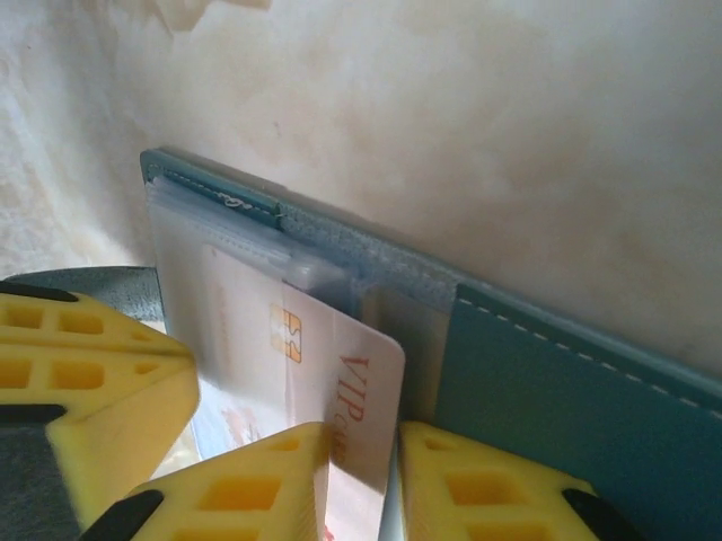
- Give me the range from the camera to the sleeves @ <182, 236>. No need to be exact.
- 11 centimeters
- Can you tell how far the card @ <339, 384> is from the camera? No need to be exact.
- 8 centimeters
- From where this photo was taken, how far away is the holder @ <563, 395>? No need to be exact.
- 6 centimeters
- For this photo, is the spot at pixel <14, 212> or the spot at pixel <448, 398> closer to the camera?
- the spot at pixel <448, 398>
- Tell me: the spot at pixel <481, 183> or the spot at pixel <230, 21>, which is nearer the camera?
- the spot at pixel <481, 183>
